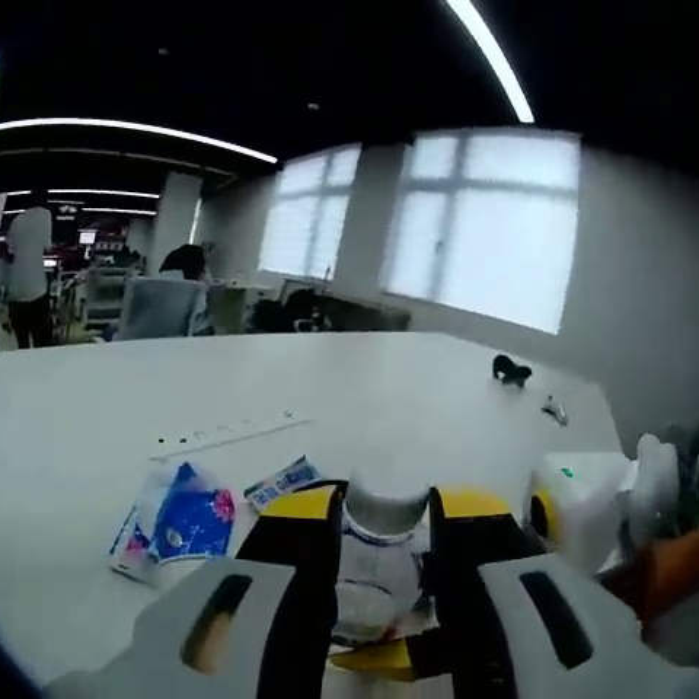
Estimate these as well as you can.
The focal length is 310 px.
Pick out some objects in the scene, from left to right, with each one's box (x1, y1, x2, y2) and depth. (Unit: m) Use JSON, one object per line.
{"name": "blue tissue pack", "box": [109, 463, 234, 582], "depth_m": 0.211}
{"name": "gray office chair", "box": [115, 277, 207, 341], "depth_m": 1.202}
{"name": "small blue packet", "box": [149, 463, 234, 564], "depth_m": 0.227}
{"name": "white power strip", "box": [150, 411, 312, 459], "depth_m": 0.410}
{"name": "white tissue roll", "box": [150, 558, 207, 591], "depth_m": 0.126}
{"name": "gray office chair", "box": [207, 281, 248, 335], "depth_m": 2.703}
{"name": "small blue packet", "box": [243, 456, 322, 514], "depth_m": 0.339}
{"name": "black toy figurine", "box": [492, 354, 532, 389], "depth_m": 1.001}
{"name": "small silver object", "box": [542, 396, 568, 427], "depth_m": 0.780}

